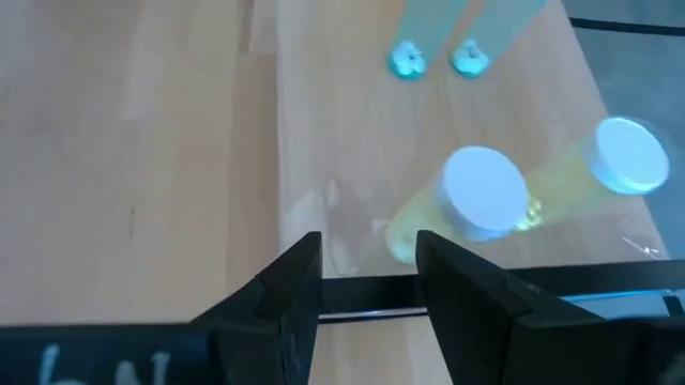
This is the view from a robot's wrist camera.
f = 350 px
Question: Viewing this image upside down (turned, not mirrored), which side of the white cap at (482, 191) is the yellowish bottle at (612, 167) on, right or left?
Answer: left

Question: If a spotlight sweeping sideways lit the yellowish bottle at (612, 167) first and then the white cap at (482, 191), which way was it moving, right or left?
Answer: left

